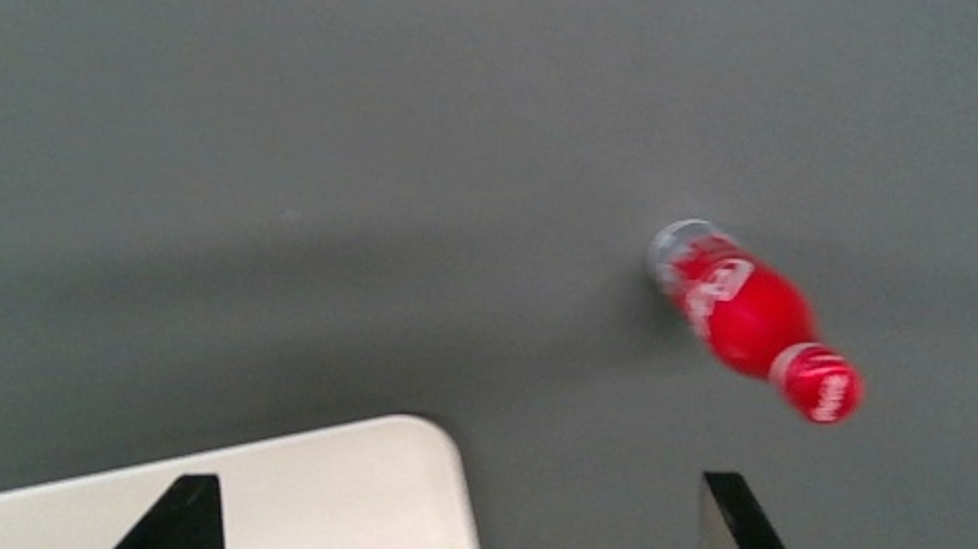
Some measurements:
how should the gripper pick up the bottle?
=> gently around its middle, without squeezing hard
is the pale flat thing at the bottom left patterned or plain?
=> it's plain, with no pattern on it.
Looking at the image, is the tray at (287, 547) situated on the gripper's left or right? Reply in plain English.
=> Left, as far as I can tell.
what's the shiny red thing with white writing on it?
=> it's a bottle of coke.
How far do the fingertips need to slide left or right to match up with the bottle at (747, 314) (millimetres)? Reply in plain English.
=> 118 millimeters to the right or so.
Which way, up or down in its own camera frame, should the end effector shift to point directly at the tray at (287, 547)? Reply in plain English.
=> Head down to aim at the tray at (287, 547).
